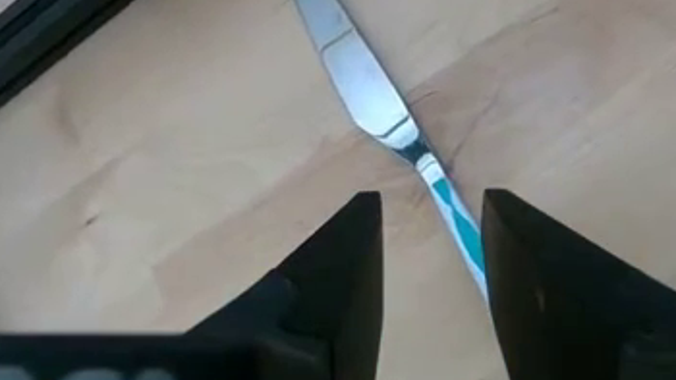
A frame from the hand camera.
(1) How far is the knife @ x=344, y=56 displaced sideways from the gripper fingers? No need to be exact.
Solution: My estimate is 0.02 metres left.
